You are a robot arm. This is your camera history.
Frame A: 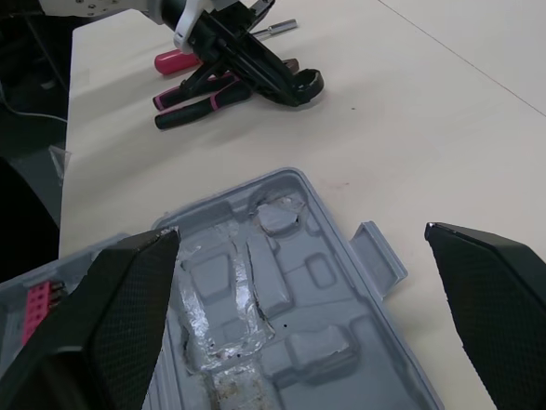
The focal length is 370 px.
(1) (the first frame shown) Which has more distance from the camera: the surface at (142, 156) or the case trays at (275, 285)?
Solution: surface at (142, 156)
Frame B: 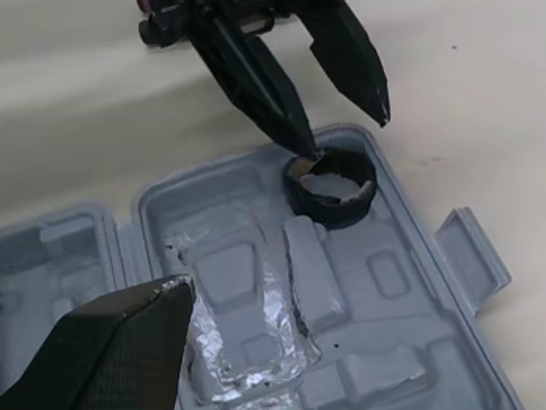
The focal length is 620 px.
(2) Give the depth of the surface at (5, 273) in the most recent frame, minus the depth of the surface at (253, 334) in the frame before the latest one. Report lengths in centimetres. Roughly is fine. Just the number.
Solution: 9
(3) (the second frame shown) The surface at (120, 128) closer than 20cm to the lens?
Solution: No.
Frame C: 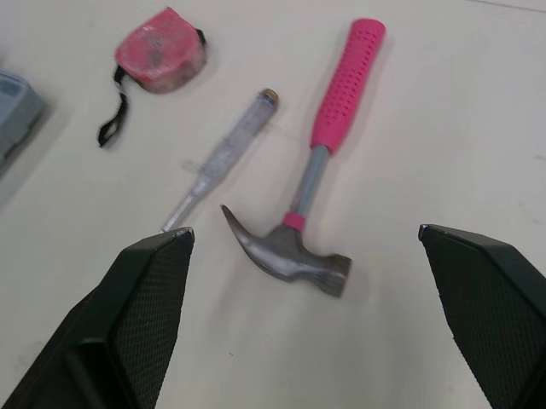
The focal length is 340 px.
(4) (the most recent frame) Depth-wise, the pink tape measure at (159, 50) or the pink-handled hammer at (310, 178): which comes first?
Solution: pink-handled hammer
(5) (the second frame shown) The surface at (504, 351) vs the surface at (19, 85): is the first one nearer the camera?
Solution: Yes.
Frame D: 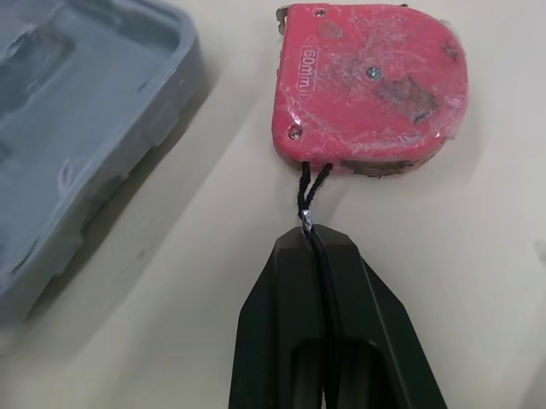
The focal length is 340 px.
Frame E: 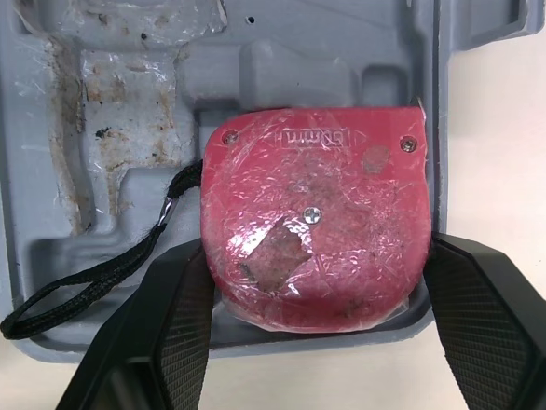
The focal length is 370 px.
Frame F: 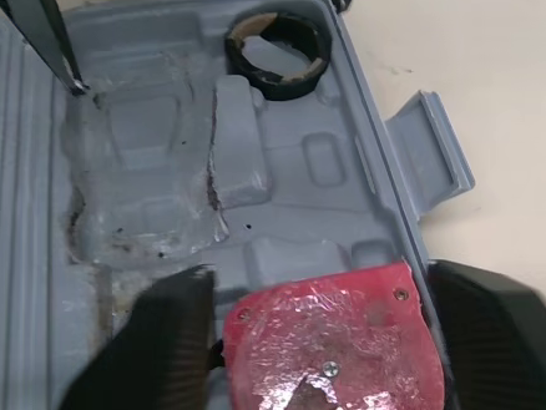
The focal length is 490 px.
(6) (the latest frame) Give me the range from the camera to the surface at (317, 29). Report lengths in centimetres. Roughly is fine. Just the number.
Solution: 21
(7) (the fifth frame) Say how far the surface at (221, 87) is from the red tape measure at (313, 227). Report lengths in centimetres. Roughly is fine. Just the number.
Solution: 5
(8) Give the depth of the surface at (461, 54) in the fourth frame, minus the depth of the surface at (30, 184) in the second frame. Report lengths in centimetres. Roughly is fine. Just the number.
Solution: -24
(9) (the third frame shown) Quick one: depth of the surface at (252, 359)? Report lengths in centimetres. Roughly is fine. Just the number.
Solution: 16
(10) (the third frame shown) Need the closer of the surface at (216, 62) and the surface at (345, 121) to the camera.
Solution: surface at (345, 121)
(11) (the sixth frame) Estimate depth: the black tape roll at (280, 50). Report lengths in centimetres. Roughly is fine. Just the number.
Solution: 21
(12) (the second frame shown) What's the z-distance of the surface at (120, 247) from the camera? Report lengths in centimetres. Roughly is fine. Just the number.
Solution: 29
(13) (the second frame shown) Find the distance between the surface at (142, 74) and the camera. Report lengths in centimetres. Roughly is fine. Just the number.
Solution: 39
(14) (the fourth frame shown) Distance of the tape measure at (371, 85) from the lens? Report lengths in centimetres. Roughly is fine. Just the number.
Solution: 10
